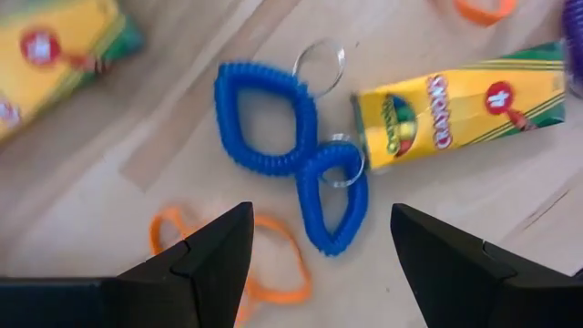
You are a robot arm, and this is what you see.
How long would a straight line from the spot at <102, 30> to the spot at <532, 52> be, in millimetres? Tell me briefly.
193 mm or so.
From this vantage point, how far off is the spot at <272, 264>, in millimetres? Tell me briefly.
Roughly 167 mm from the viewpoint.
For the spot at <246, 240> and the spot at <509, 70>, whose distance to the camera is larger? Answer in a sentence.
The spot at <509, 70> sits farther back.
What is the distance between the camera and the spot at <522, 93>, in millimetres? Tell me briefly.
Approximately 139 mm.
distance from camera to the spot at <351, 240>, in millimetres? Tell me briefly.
About 157 mm.
